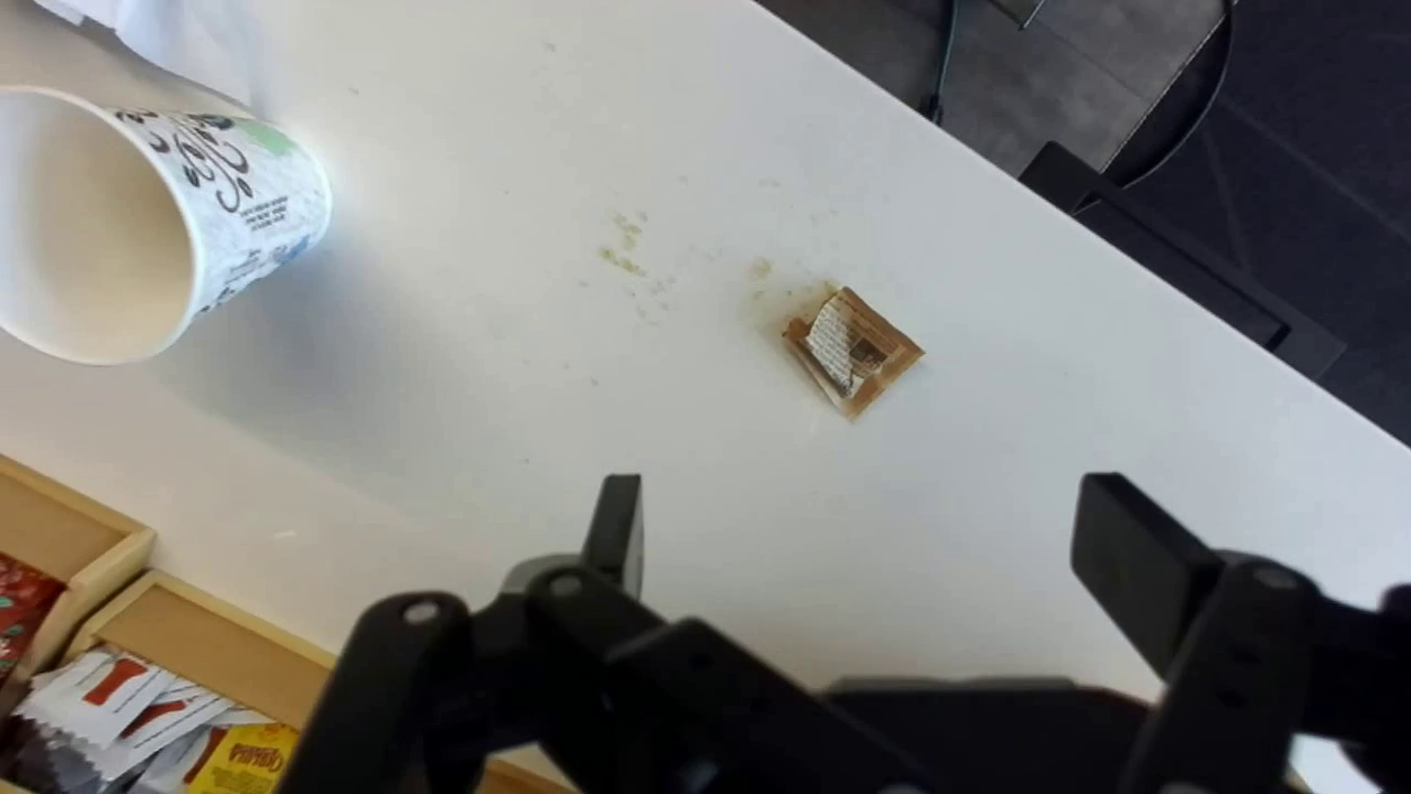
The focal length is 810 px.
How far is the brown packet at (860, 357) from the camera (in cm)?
38.1
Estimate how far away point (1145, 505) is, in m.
0.14
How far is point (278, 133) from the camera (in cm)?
34.4
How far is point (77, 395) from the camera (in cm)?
41.5
